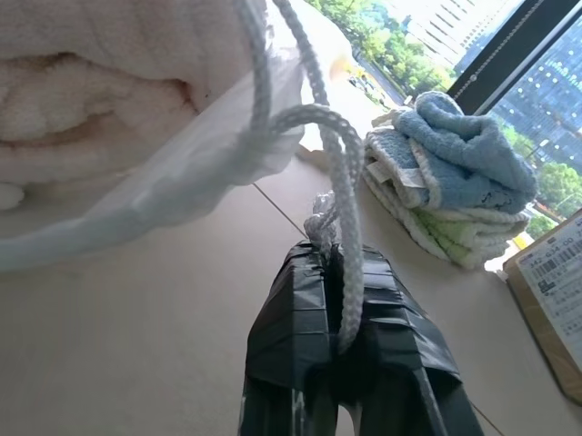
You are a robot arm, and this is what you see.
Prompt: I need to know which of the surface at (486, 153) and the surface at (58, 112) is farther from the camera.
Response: The surface at (486, 153).

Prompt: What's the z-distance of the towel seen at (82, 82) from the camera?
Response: 12.0 cm.

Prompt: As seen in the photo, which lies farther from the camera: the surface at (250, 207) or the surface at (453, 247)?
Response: The surface at (453, 247).

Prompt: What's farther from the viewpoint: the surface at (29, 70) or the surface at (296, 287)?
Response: The surface at (29, 70).

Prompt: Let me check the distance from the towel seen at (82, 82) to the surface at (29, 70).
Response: 1.5 cm.

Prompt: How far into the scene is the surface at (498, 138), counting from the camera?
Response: 28.4 cm.

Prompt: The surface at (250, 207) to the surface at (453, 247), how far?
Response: 20.4 cm.

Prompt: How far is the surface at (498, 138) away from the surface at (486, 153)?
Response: 1.5 cm.

